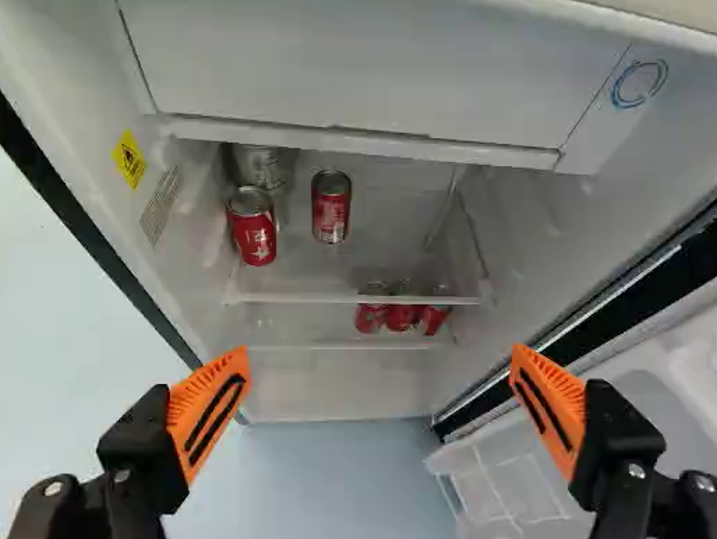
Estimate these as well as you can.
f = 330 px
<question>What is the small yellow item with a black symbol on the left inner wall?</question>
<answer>A warning sticker</answer>
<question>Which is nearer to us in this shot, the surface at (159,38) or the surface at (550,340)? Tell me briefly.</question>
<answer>It's the surface at (159,38).</answer>
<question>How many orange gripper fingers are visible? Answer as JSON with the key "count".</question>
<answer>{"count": 2}</answer>
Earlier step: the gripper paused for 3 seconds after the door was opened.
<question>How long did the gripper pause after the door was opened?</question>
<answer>3 seconds</answer>
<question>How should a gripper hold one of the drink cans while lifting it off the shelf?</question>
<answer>Grip it gently around its sides and keep it upright so it doesn't dent or spill.</answer>
